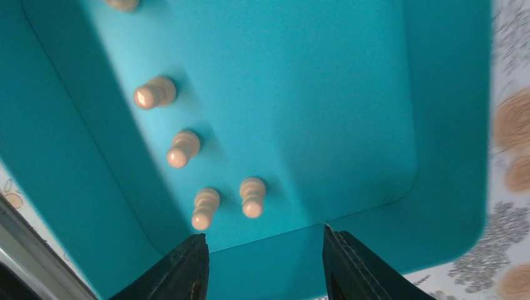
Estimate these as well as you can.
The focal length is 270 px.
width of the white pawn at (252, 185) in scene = 1.4 cm
